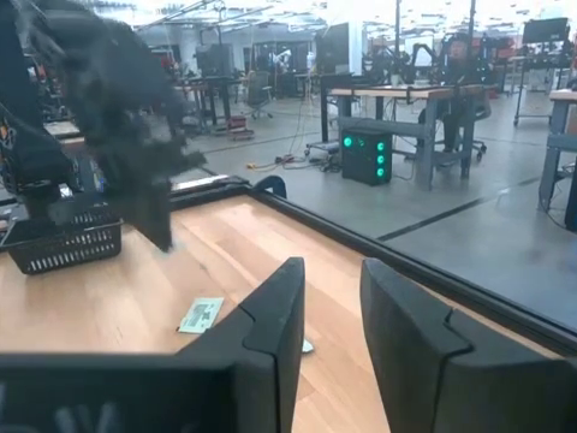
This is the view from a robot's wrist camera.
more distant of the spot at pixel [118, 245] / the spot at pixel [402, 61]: The spot at pixel [402, 61].
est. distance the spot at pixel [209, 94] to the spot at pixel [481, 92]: 3.0 m.
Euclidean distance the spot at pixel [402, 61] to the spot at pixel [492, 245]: 1.8 m.
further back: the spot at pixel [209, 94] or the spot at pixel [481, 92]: The spot at pixel [209, 94].
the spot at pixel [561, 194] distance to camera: 3.1 m.
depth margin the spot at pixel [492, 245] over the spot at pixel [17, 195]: 1.7 m.
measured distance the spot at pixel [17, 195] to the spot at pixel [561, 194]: 3.6 m.
